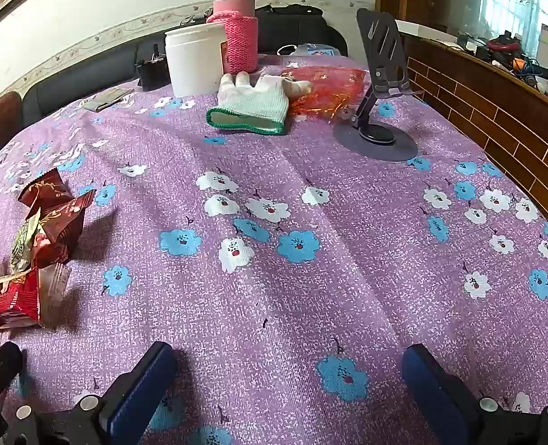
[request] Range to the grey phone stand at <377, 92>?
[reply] approximately 19.3 centimeters
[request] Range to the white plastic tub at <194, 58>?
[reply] approximately 30.1 centimeters
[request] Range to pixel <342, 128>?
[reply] approximately 25.2 centimeters
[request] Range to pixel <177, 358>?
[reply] approximately 10.4 centimeters
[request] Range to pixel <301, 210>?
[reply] approximately 16.7 centimeters
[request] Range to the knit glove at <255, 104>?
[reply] approximately 24.9 centimeters
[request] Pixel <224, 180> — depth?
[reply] approximately 17.4 centimeters
